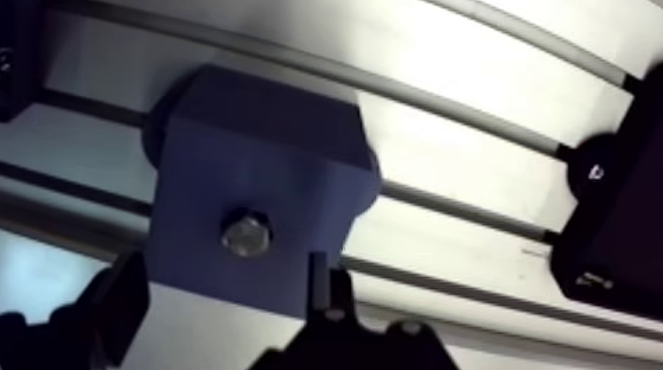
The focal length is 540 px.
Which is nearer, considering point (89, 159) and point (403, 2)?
point (403, 2)

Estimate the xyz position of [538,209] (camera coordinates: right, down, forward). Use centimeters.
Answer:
(11.4, 1.2, 27.9)

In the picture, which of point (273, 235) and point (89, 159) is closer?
point (273, 235)

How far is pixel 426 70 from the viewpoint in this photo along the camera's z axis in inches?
9.55

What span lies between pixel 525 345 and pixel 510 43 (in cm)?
19.6

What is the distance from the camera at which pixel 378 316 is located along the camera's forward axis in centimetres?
30.4

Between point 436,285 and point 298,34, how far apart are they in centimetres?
16.6

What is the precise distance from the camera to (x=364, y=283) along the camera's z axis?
0.980ft

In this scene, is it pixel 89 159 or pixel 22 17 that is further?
pixel 89 159

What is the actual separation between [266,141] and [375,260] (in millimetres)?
129

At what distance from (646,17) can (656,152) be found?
0.076 meters

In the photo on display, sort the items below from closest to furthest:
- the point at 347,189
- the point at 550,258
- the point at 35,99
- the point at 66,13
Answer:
1. the point at 347,189
2. the point at 66,13
3. the point at 35,99
4. the point at 550,258

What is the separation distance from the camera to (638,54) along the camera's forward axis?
0.780 ft

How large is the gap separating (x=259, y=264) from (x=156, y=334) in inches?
5.35

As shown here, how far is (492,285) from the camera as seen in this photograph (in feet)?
0.993

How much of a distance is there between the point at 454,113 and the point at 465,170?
0.030 metres

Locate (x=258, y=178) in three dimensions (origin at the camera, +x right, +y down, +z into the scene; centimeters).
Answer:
(-2.6, -0.2, 18.9)

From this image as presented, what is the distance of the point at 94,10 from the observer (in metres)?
0.230

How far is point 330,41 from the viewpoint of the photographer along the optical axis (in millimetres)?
235

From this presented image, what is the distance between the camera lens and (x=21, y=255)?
0.269 metres

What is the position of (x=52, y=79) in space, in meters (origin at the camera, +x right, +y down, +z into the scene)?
(-0.139, -0.054, 0.237)

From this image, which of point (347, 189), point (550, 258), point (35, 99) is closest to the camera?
point (347, 189)

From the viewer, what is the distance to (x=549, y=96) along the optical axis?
0.817 ft
